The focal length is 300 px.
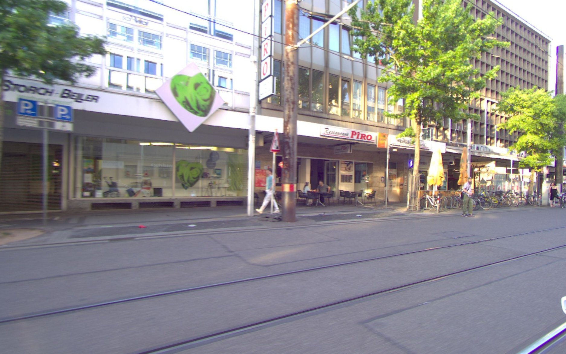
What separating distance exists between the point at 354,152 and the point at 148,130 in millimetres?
11724

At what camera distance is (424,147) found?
17907 millimetres

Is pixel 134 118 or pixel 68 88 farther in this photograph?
pixel 134 118

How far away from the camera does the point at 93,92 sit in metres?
9.34

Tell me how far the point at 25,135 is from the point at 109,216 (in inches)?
162

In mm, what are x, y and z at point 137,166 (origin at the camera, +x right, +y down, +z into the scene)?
(-6386, -438, 13222)

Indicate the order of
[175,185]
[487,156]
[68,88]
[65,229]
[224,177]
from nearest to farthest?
[65,229], [68,88], [175,185], [224,177], [487,156]

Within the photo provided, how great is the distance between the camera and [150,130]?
12.7 meters

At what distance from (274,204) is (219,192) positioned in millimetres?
3592

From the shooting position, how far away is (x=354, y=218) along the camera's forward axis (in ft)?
37.2

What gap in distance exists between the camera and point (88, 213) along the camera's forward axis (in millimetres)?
10984

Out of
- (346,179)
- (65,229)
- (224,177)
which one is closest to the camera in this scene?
(65,229)

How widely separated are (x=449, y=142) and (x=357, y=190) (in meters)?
9.72

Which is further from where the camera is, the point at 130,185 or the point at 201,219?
the point at 130,185

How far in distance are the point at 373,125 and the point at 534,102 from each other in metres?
11.4

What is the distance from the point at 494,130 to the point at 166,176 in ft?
96.9

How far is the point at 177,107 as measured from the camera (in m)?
10.4

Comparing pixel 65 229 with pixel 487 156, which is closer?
pixel 65 229

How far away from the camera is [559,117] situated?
22.0 m

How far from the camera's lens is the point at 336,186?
17918mm

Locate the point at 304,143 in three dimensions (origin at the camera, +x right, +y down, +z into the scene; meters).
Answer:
(1.18, -1.80, 16.54)

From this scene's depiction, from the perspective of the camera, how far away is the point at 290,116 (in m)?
10.4

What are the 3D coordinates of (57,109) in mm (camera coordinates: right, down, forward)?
(-6302, -1817, 8428)
